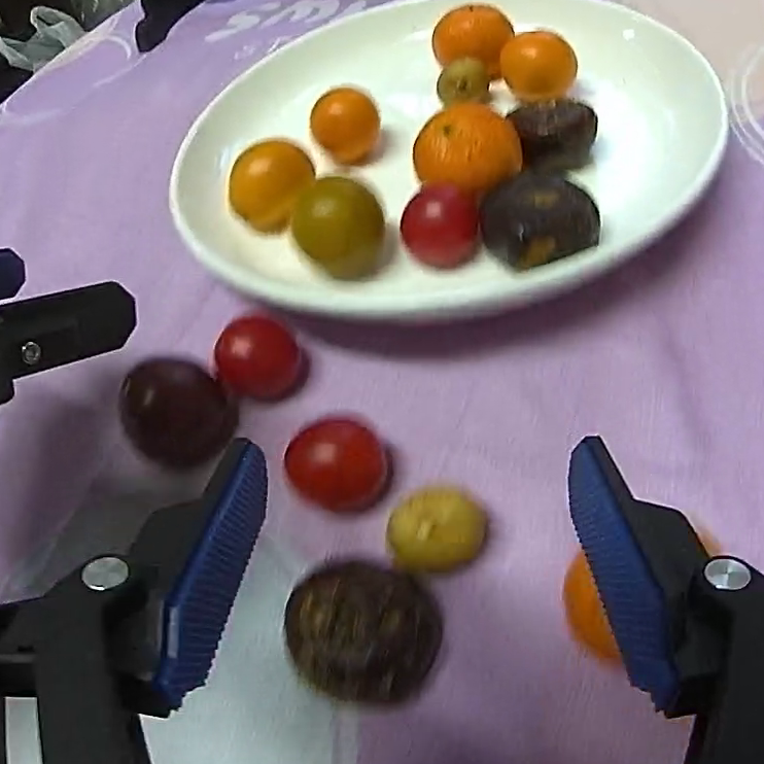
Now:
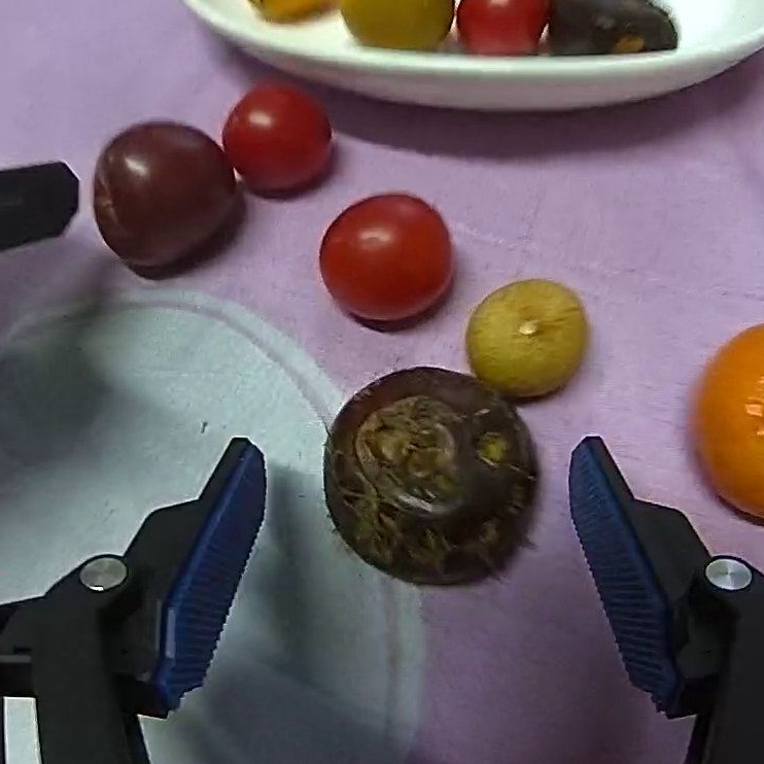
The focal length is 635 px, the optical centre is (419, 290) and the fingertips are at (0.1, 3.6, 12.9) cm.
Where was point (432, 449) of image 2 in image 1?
[348, 623]
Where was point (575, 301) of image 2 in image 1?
[469, 501]
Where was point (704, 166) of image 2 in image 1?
[624, 345]
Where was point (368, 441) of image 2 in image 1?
[307, 613]
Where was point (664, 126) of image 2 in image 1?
[592, 306]
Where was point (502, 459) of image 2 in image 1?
[399, 630]
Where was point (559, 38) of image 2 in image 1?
[488, 242]
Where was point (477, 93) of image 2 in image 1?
[413, 312]
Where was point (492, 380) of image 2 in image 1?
[404, 564]
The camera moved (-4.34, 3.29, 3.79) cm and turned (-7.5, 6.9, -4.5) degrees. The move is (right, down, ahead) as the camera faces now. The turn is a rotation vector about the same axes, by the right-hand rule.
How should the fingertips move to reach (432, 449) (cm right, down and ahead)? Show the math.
Same point in image 1: (348, 623)
Lens distortion: large, but it mostly cancels out here
Corrected for the turn = (348, 623) rotated by (7.5, -6.9, 4.5) degrees = (253, 520)
Shift in x = 253 - 432 = -179 px
Pixels from centre = 253 - 419 = -166 px
Depth = (focal length × move right - pixels from centre × move ahead) / shift = (635 × (-4.34) - (-166) × 3.79) / (-179) = (-2755.9 - (-629.14)) / (-179) = -2126.76 / (-179) = 11.9 cm
Right of the camera = (x - centre x) × depth / focal length = (432 - 419) × 11.9 / 635 = 0.2 cm
Down from the camera = (y - centre y) × depth / focal length = (449 - 290) × 11.9 / 635 = 3.0 cm
From the fingertips = (right, down, depth) - fingertips = (0.2, 3.0, 11.9) - (0.1, 3.6, 12.9) = (0.1, -0.6, -1.0) cm
Between the fingers? yes
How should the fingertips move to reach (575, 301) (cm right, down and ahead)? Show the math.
Same point in image 1: (469, 501)
Lens distortion: small
Corrected for the turn = (469, 501) rotated by (7.5, -6.9, 4.5) degrees = (379, 412)
Shift in x = 379 - 575 = -196 px
Pixels from centre = 379 - 419 = -40 px
Depth = (focal length × move right - pixels from centre × move ahead) / shift = (635 × (-4.34) - (-40) × 3.79) / (-196) = (-2755.9 - (-151.6)) / (-196) = -2604.3 / (-196) = 13.3 cm
Right of the camera = (x - centre x) × depth / focal length = (575 - 419) × 13.3 / 635 = 3.3 cm
Down from the camera = (y - centre y) × depth / focal length = (301 - 290) × 13.3 / 635 = 0.2 cm
From the fingertips = (right, down, depth) - fingertips = (3.3, 0.2, 13.3) - (0.1, 3.6, 12.9) = (3.2, -3.4, 0.4) cm
Between the fingers? no
